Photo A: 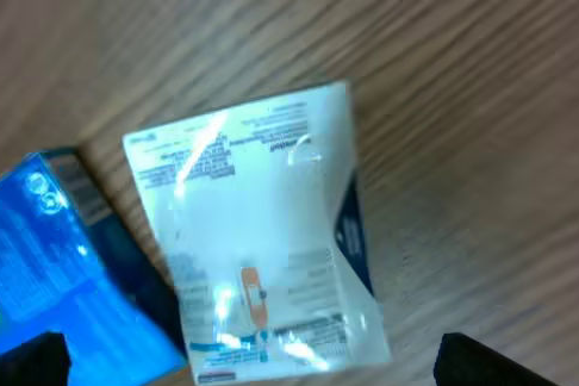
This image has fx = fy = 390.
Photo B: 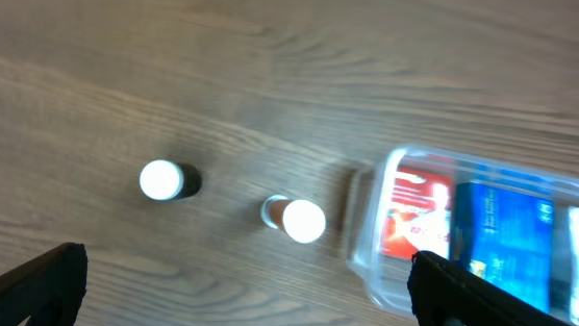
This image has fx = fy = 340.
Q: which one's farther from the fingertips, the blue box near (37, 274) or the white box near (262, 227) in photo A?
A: The blue box
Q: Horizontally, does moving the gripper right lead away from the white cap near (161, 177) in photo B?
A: Yes
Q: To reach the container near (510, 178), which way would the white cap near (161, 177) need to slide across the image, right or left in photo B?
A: Right
